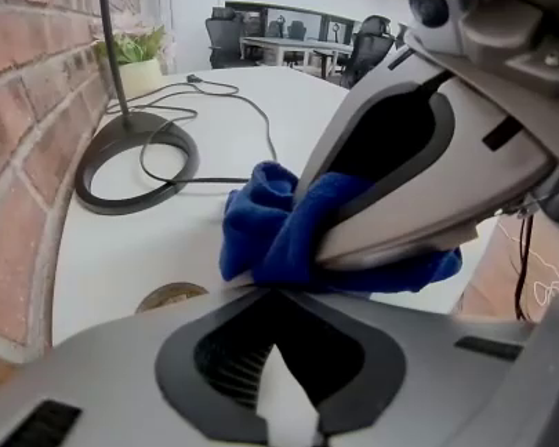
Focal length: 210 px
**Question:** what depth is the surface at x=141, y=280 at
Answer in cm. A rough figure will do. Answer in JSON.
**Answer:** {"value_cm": 13}

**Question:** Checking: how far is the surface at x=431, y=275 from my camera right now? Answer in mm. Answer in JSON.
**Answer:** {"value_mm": 97}

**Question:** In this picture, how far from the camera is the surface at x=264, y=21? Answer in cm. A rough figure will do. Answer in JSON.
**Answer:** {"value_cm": 264}

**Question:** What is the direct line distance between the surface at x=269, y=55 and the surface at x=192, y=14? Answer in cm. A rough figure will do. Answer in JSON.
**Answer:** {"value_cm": 145}

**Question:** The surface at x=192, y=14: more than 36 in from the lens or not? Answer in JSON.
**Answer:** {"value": true}

